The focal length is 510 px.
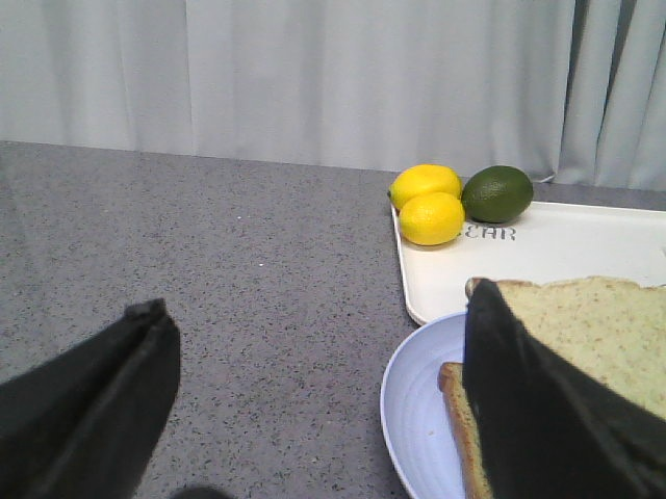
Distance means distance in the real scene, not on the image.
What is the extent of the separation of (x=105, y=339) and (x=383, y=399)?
10.29 inches

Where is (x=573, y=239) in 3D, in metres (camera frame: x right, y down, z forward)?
(0.275, 0.015, 0.588)

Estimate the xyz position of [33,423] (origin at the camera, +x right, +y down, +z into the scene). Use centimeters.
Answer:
(-3.7, 2.5, 6.4)

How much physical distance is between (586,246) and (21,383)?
0.600m

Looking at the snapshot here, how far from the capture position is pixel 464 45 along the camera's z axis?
0.666 meters

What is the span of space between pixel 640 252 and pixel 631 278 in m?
0.067

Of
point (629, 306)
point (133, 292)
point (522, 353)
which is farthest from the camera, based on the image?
point (133, 292)

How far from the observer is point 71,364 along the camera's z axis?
77 mm

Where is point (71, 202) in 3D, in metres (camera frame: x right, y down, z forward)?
(-0.307, -0.028, 0.601)

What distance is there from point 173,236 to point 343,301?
0.208m

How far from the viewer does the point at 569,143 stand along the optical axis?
0.721m

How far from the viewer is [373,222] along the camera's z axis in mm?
599

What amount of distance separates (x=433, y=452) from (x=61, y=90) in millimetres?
676

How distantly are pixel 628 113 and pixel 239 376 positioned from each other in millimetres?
623

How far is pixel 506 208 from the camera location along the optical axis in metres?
0.584

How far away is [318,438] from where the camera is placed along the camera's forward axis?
33.1cm

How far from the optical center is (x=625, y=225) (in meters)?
0.631

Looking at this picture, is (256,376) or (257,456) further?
(256,376)

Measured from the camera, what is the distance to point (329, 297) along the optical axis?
0.465 metres

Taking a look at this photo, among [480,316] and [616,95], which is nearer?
[480,316]

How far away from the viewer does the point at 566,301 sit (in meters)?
0.384

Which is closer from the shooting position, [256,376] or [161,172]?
[256,376]

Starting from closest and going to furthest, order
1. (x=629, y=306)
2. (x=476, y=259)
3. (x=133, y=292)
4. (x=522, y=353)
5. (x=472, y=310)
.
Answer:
(x=522, y=353)
(x=472, y=310)
(x=629, y=306)
(x=133, y=292)
(x=476, y=259)
